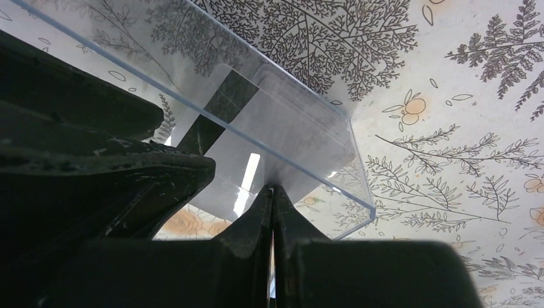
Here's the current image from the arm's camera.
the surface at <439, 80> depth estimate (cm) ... 13.3
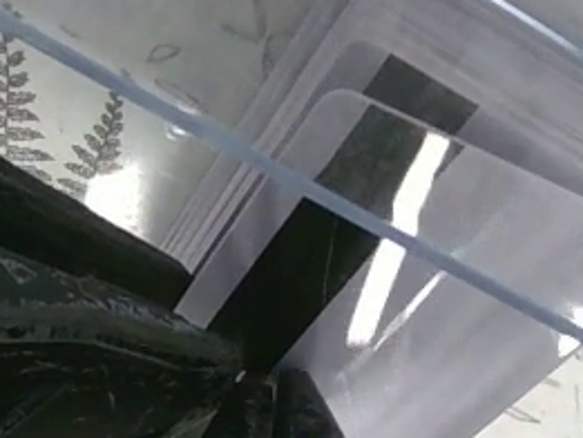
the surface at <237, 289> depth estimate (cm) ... 13.5
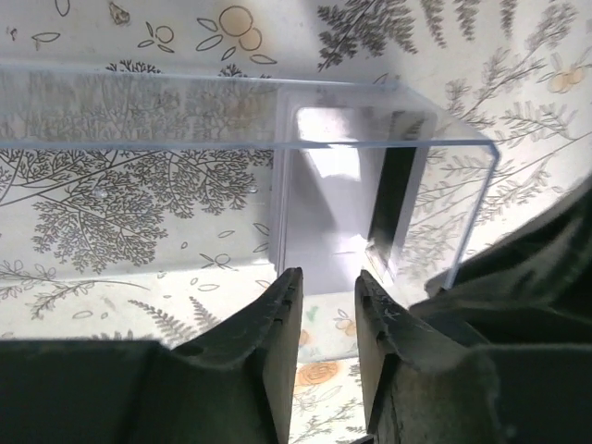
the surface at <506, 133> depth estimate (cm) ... 18.8
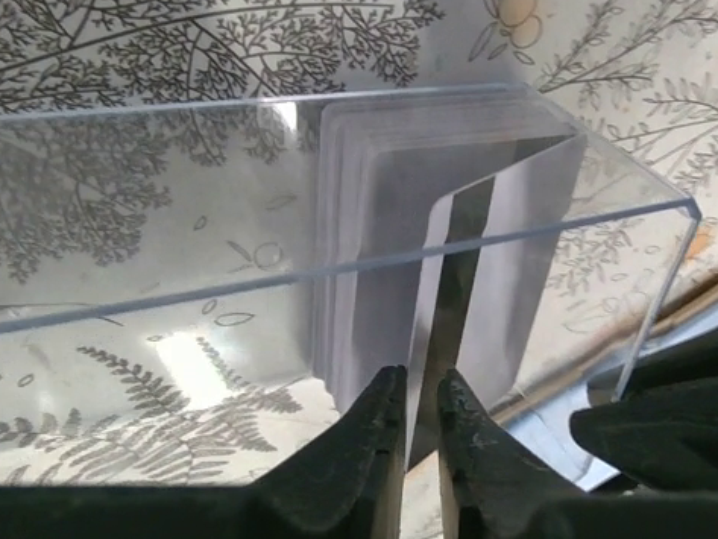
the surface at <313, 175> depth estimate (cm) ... 16.1
